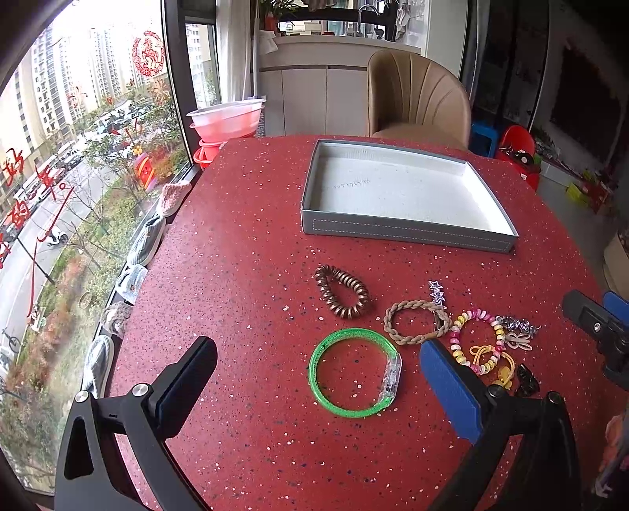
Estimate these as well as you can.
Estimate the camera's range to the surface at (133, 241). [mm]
774mm
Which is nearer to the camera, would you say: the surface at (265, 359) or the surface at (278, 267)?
the surface at (265, 359)
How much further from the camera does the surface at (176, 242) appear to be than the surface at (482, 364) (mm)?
95mm
